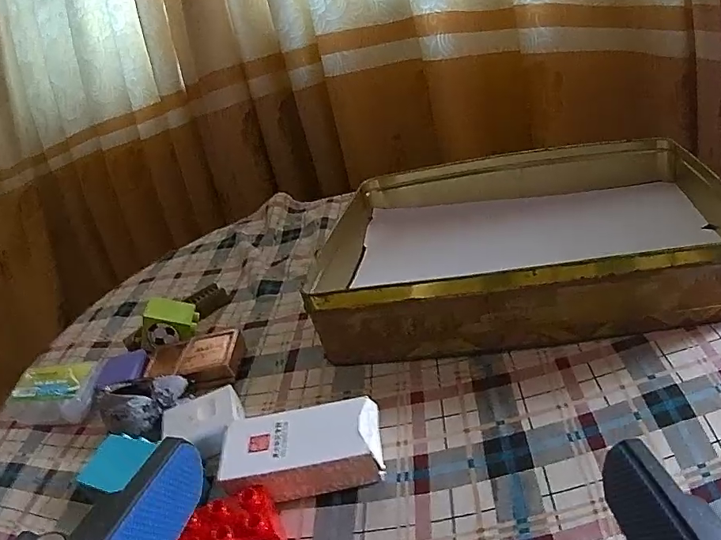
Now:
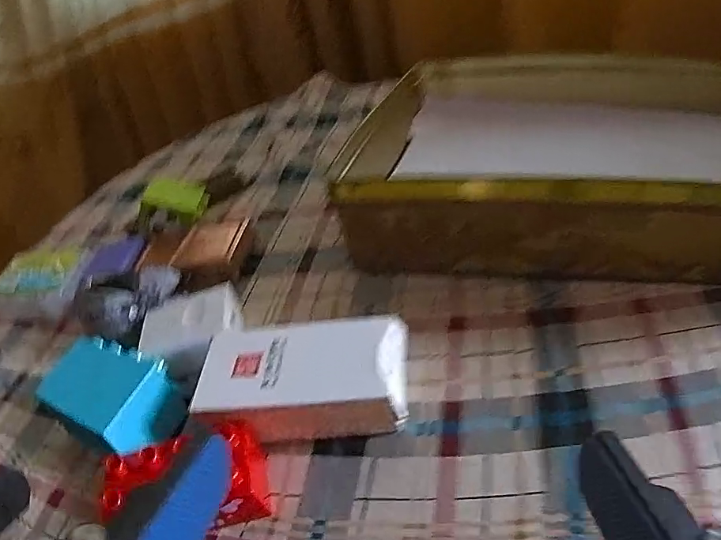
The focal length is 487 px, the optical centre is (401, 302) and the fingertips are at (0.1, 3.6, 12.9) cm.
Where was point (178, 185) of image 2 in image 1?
[169, 301]
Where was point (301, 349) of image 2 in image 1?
[299, 426]
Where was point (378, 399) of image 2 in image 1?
[364, 455]
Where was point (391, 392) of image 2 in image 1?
[373, 450]
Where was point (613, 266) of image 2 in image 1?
[538, 336]
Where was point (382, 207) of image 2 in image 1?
[349, 312]
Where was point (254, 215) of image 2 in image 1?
[239, 326]
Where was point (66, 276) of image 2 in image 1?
[82, 385]
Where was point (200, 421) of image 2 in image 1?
[225, 488]
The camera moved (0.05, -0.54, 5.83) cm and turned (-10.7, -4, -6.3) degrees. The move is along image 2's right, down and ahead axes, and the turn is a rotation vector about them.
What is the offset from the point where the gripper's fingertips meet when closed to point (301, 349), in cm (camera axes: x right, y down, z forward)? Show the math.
Same point in image 1: (299, 426)
Lens distortion: too large to triangulate
Depth by eye ≈ 17.7 cm
Right of the camera = (x - centre x) * depth / focal length = (301 - 401) * 17.7 / 487 = -3.6 cm
Down from the camera = (y - centre y) * depth / focal length = (349 - 302) * 17.7 / 487 = 1.7 cm
From the fingertips = (right, down, depth) - fingertips = (-3.6, 1.7, 17.7) - (0.1, 3.6, 12.9) = (-3.7, -1.9, 4.8) cm
If I closed now, would that point be between the fingertips? no
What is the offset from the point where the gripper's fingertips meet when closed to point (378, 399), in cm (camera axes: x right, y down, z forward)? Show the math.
Same point in image 1: (364, 455)
Lens distortion: too large to triangulate
Depth by eye ≈ 15.8 cm
Right of the camera = (x - centre x) * depth / focal length = (378 - 401) * 15.8 / 487 = -0.7 cm
Down from the camera = (y - centre y) * depth / focal length = (399 - 302) * 15.8 / 487 = 3.1 cm
From the fingertips = (right, down, depth) - fingertips = (-0.7, 3.1, 15.8) - (0.1, 3.6, 12.9) = (-0.8, -0.5, 2.9) cm
If I closed now, would that point be between the fingertips? no
